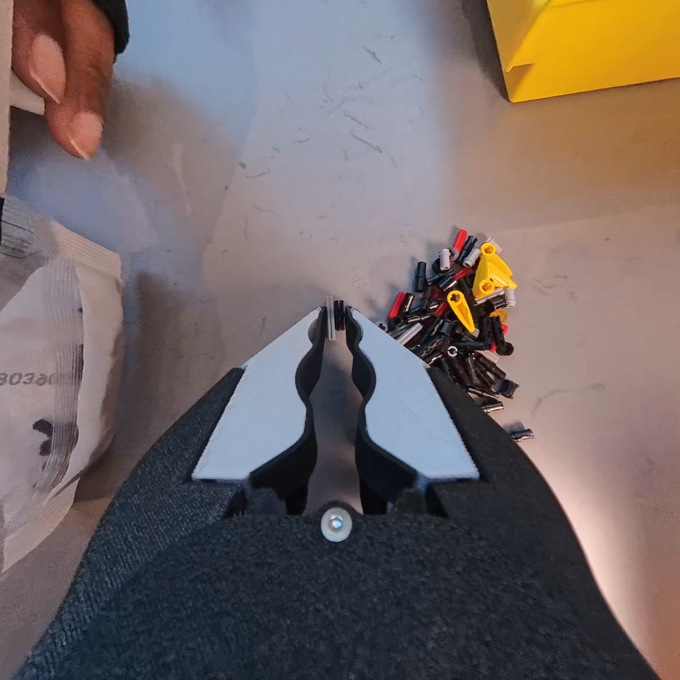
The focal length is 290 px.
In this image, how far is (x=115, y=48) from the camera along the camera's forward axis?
0.121m

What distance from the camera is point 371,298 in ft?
0.513

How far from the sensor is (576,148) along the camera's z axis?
6.45 inches

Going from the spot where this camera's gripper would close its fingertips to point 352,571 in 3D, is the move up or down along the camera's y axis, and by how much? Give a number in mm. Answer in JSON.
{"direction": "down", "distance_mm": 52}

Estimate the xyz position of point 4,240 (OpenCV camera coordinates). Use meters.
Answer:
(-0.100, -0.030, 0.085)

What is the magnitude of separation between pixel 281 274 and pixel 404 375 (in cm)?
9.8

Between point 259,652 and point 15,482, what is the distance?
9.8 centimetres

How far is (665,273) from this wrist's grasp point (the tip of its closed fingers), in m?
0.178

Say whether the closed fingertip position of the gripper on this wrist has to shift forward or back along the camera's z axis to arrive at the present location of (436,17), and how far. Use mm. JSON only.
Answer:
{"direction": "forward", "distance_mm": 22}

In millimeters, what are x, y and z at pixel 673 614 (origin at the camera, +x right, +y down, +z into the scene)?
(160, 131, 136)

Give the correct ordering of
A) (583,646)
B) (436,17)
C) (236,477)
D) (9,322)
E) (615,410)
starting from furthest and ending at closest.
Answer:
(436,17) → (615,410) → (9,322) → (236,477) → (583,646)

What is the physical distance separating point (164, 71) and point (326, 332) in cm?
18.9

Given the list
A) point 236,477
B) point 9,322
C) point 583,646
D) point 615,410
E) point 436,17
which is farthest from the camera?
point 436,17

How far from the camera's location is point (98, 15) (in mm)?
102

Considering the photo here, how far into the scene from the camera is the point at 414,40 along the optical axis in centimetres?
17.3

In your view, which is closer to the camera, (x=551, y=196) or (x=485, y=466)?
(x=485, y=466)

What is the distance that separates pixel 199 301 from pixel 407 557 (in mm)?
153

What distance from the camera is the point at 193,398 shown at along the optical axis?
152mm

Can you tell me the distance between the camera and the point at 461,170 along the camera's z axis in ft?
0.537

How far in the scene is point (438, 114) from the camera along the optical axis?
0.168m

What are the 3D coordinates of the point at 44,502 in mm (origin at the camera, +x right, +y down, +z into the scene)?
(-104, 57, 100)

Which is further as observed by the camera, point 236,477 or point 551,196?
point 551,196

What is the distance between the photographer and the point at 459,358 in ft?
0.476

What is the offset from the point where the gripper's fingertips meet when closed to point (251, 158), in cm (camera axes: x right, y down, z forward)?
(-5.1, -9.2, 1.4)

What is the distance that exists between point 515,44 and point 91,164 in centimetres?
23.2

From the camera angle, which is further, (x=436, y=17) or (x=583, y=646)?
(x=436, y=17)

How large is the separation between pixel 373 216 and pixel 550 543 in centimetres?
15.5
